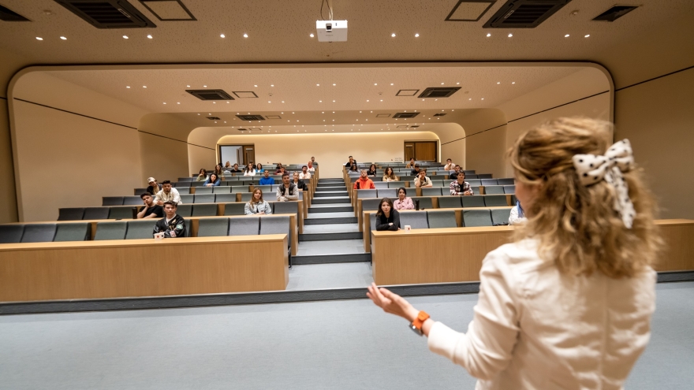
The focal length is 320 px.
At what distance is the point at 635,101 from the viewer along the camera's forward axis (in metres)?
6.14

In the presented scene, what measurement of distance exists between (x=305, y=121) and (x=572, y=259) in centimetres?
1512

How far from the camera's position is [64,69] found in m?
6.56

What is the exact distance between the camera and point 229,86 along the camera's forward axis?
8.08 meters

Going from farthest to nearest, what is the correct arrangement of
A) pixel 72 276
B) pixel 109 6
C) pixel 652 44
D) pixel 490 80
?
pixel 490 80 > pixel 652 44 > pixel 109 6 > pixel 72 276

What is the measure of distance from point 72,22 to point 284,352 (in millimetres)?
5929

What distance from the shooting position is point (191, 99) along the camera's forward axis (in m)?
9.30

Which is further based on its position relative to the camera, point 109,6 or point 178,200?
point 178,200

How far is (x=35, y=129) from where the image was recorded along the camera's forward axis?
263 inches

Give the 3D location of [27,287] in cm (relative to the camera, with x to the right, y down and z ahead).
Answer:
(-350, 101, 347)

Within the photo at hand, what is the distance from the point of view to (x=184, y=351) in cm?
266

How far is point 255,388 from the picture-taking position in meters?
2.20

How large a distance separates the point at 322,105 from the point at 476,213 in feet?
23.9

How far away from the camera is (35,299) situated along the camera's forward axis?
3475 mm

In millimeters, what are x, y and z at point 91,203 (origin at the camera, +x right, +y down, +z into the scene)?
(-6628, 225, 8211)

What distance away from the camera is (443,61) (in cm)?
687

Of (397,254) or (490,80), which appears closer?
(397,254)

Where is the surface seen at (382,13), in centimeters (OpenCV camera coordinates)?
(56, -283, 494)

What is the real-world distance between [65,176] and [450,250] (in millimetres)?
8699

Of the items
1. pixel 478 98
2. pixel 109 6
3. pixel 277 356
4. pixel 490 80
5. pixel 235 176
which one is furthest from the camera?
pixel 235 176

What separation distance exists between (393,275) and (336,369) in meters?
1.52

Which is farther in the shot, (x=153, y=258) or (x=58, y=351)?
(x=153, y=258)

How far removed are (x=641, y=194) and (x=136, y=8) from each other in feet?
19.5
